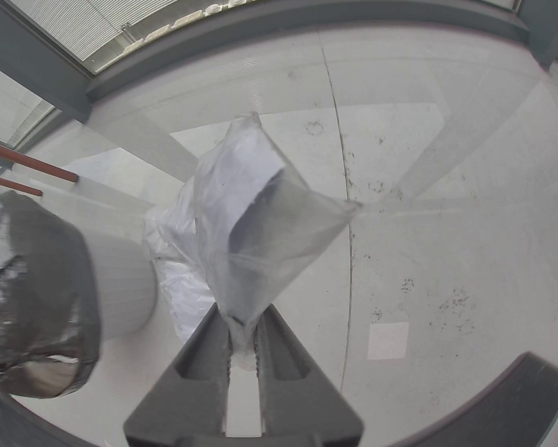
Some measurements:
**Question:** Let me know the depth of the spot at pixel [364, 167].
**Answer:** 27.8 centimetres

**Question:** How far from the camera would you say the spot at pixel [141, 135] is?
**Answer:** 38.5 centimetres

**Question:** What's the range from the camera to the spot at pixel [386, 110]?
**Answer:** 28.0 centimetres

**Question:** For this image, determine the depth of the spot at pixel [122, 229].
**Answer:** 35.3 centimetres

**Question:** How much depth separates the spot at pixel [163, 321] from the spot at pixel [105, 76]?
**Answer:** 10.5 centimetres

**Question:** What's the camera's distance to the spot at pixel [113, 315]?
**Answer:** 21.2 centimetres

